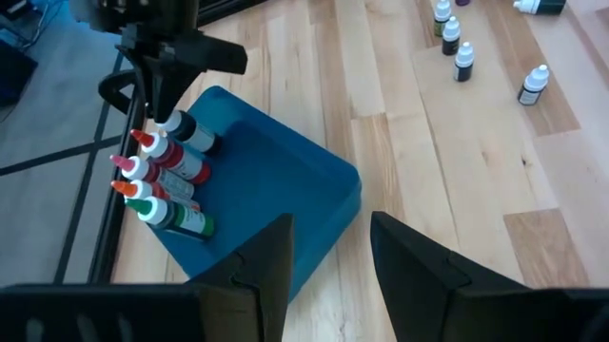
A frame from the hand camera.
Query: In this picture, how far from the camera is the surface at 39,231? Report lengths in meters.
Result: 1.822 m or so.
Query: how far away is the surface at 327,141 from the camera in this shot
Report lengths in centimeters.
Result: 39.1 cm.
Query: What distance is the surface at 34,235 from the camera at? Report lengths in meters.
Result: It's 1.823 m away.
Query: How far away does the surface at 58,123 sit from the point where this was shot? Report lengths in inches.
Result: That's 88.1 in.
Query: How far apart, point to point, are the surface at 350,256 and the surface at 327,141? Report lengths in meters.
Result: Straight line: 0.146 m.
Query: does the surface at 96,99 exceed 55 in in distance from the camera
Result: yes
